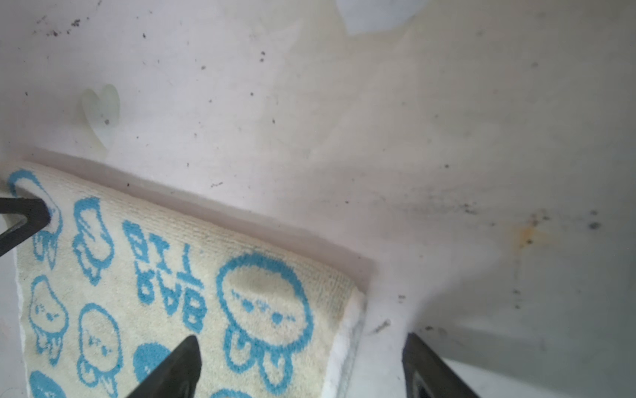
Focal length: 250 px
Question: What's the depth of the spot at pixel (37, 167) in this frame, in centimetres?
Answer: 16.2 cm.

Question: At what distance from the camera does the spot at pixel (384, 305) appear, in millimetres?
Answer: 102 mm.

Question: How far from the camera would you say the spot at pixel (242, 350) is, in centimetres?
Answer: 11.9 cm.

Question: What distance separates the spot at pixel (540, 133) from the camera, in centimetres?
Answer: 8.1 cm.

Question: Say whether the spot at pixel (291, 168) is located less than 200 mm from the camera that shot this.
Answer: Yes.

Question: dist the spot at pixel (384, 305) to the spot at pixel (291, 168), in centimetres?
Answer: 6.5 cm.

